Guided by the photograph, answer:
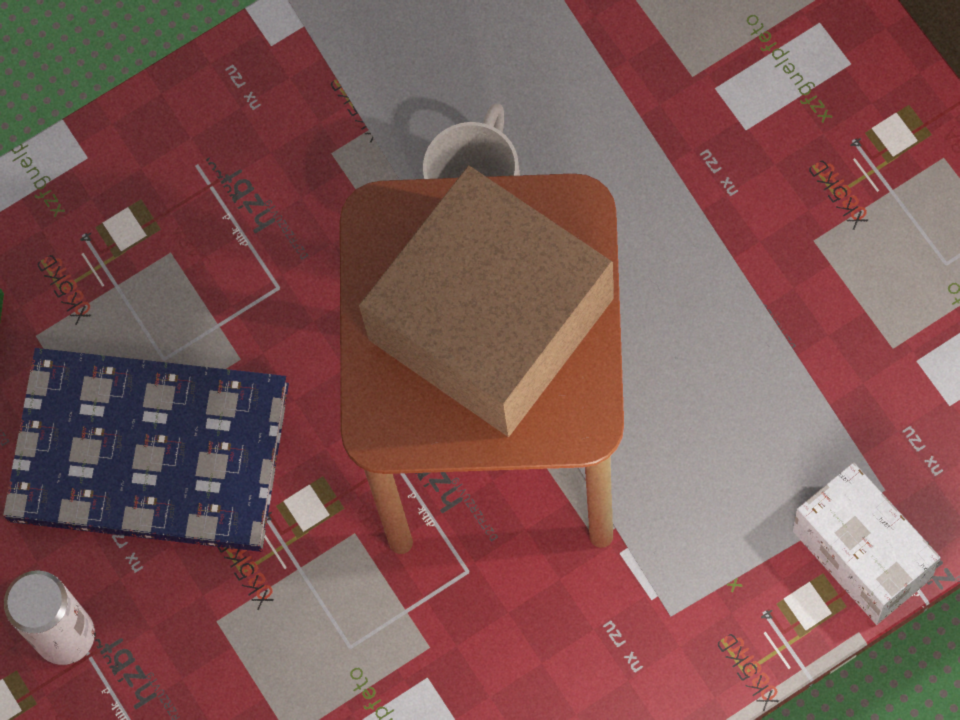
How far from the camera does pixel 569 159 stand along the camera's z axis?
2.637 metres

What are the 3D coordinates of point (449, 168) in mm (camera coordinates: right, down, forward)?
(-27, -172, 2614)

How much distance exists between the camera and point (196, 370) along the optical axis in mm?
2573

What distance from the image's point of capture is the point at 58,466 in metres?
2.553

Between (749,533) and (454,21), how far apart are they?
553mm

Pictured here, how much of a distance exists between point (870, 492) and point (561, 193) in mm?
391

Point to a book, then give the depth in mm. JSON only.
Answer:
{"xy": [147, 449], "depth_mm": 2553}

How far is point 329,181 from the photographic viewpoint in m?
2.645

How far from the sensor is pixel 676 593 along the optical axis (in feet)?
8.234

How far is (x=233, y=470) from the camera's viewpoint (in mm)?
2543

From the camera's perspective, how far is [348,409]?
88.43 inches

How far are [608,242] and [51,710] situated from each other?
65.5 cm

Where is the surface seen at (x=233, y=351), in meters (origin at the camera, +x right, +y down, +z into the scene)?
(-0.220, -0.008, 2.600)

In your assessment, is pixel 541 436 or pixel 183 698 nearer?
pixel 541 436

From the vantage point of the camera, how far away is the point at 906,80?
8.678 ft

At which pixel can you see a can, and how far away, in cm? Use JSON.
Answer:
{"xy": [49, 617], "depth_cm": 239.6}

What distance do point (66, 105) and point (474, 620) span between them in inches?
54.09

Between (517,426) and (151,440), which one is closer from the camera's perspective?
(517,426)
